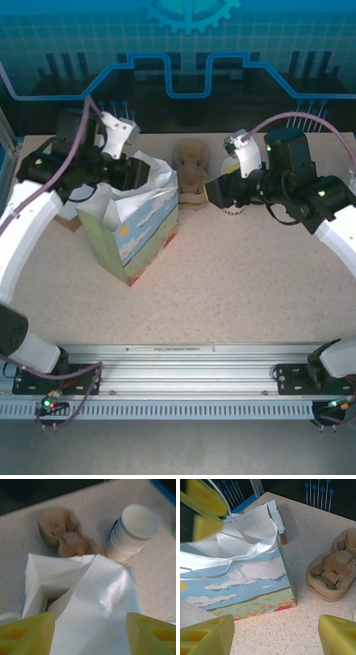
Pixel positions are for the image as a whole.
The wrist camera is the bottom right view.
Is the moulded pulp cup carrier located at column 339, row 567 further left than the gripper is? no
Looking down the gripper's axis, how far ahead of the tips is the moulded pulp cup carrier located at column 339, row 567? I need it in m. around 0.263 m
